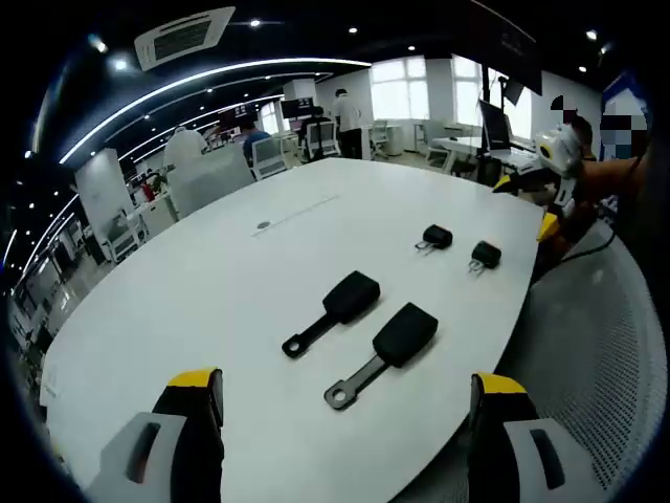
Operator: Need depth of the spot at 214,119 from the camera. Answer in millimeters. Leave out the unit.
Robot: 4675
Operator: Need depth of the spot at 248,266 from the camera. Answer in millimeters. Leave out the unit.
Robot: 444
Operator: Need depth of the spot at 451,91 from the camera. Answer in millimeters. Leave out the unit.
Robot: 2943
